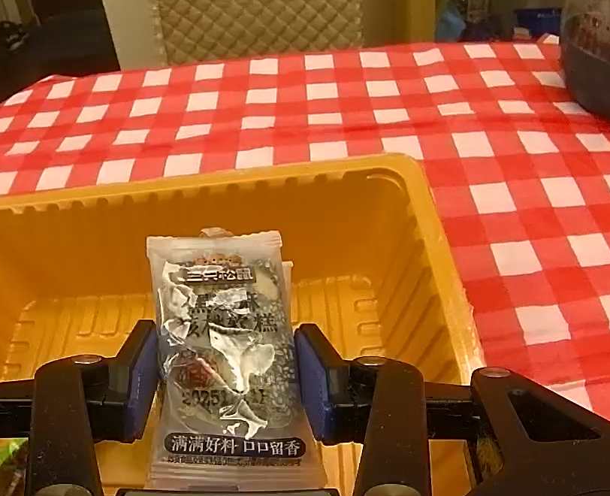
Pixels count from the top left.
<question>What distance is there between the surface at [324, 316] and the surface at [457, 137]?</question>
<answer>~19.7cm</answer>
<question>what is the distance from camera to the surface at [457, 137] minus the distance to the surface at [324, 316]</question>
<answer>Roughly 11.0cm.</answer>
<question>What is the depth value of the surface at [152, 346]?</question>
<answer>The surface at [152, 346] sits about 12.5cm away.</answer>
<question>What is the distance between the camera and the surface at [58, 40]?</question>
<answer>264.3cm from the camera.</answer>
